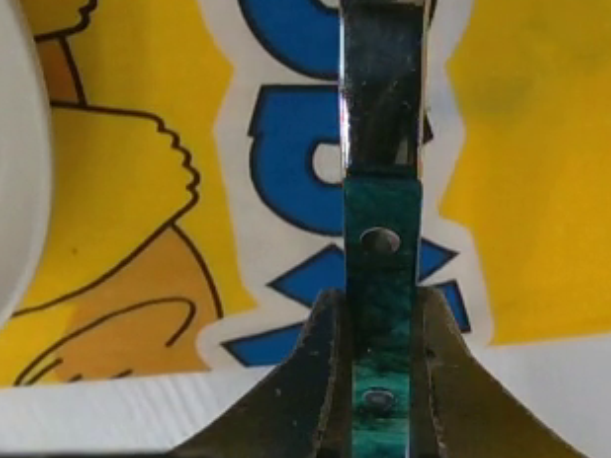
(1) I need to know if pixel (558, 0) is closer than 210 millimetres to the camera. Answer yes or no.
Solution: Yes.
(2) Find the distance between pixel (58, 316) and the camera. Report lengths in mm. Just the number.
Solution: 237
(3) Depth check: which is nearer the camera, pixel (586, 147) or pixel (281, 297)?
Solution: pixel (586, 147)
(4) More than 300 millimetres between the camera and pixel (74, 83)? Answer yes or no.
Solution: No.
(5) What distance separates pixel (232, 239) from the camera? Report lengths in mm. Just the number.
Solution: 215
